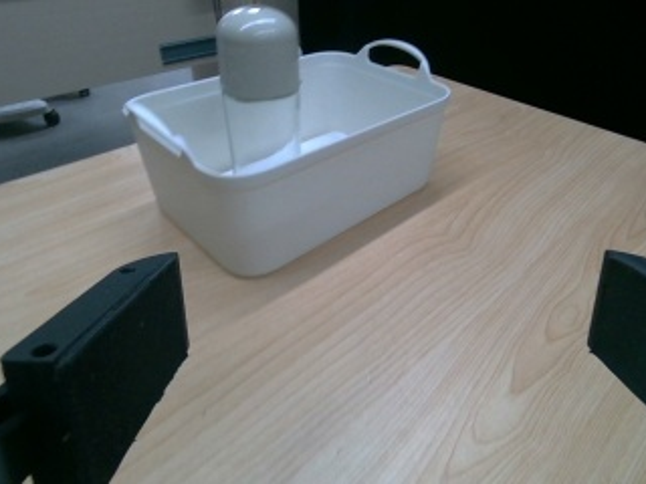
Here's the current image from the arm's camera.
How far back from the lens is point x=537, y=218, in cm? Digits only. 40.8
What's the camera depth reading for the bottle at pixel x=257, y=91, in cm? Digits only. 32.1
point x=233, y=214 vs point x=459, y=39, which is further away point x=459, y=39
